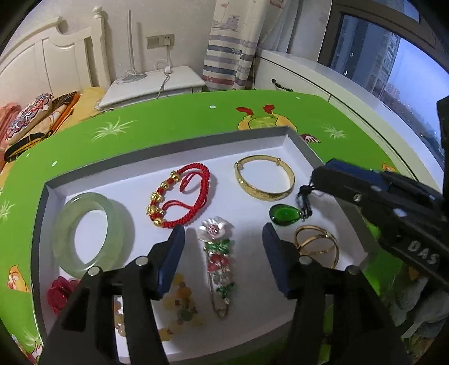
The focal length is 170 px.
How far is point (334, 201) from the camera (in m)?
0.150
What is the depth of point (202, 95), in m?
0.289
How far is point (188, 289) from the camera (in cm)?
9.4
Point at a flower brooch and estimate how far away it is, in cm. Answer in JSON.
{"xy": [219, 255], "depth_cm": 11.4}
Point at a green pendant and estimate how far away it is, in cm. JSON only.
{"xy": [283, 215], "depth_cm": 14.1}
